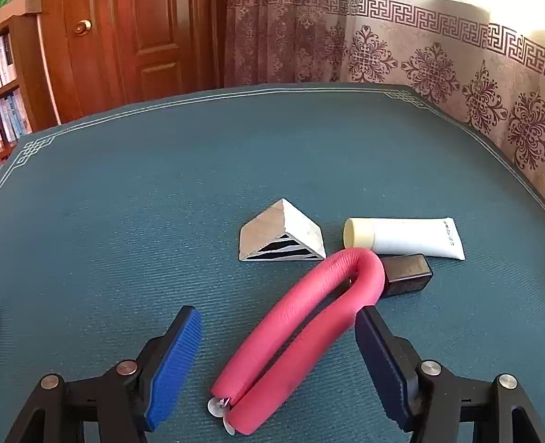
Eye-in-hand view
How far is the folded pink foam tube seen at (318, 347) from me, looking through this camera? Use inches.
5 in or so.
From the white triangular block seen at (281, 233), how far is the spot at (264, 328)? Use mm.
approx 60 mm
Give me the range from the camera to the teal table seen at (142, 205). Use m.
Around 0.22 m.
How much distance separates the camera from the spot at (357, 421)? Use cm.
It's about 11 cm away.
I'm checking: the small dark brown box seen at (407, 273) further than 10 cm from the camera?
yes
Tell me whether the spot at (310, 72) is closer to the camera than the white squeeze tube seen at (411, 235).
no
